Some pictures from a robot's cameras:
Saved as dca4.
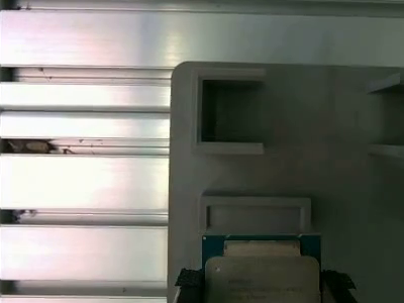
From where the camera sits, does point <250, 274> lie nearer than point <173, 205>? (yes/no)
Yes
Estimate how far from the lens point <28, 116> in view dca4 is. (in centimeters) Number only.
23.1
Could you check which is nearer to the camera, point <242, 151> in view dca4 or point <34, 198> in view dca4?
point <242, 151> in view dca4
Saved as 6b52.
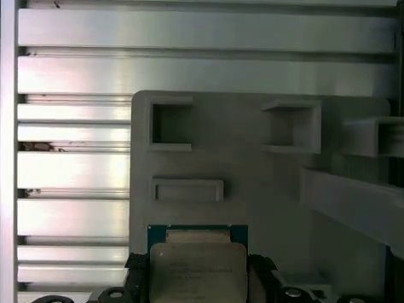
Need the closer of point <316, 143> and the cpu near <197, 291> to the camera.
cpu near <197, 291>
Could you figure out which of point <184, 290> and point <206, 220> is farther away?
point <206, 220>
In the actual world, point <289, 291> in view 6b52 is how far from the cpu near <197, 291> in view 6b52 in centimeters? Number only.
4.4
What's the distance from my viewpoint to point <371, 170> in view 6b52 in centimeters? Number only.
29.3
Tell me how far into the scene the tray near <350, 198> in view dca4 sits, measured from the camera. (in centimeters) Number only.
21.4
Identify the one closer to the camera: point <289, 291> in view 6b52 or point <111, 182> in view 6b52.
point <289, 291> in view 6b52
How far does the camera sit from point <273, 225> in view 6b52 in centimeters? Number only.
28.8
